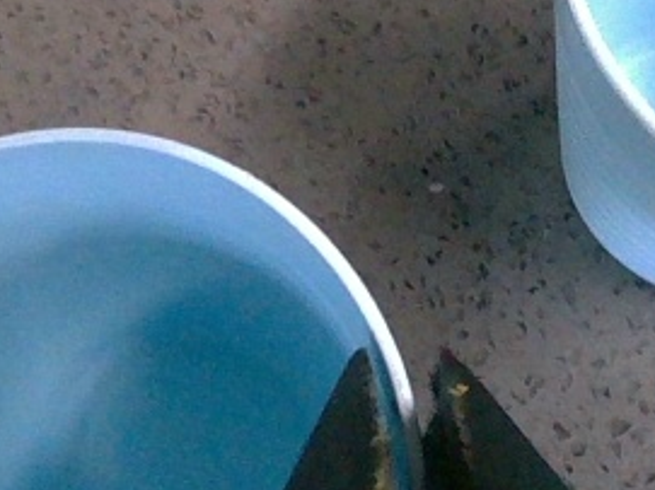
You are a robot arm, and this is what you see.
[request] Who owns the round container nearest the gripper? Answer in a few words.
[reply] Can't tell from the photo.
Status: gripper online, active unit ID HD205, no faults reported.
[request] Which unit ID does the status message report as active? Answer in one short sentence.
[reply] The active unit ID is HD205.
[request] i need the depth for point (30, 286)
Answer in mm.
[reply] 137
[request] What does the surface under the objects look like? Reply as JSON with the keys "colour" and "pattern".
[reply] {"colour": "greyish brown", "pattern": "dark speckles"}
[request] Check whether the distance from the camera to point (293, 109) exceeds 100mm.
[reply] Yep.
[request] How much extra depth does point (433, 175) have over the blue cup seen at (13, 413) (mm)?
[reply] 34
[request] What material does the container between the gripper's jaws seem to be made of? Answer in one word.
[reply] Plastic
